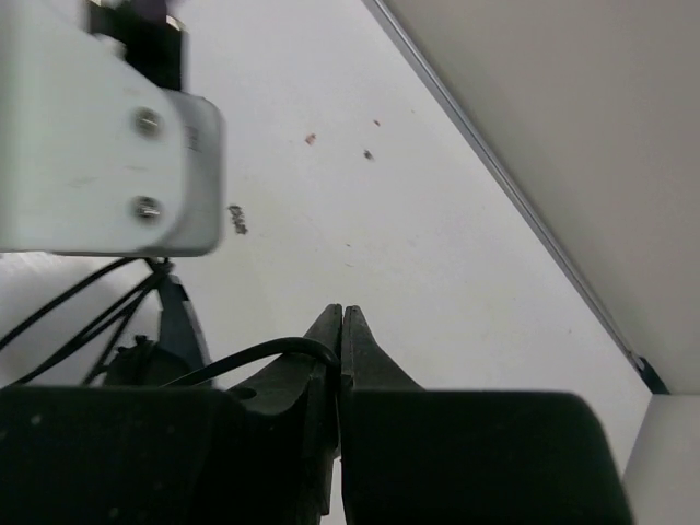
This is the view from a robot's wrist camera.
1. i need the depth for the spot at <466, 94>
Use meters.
0.571 meters
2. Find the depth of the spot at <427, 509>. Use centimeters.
2.8 centimeters
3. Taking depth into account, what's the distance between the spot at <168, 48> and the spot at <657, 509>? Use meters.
0.677 meters
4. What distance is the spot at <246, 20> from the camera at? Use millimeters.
443 millimeters
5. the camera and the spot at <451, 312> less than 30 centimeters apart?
no
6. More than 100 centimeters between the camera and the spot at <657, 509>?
no
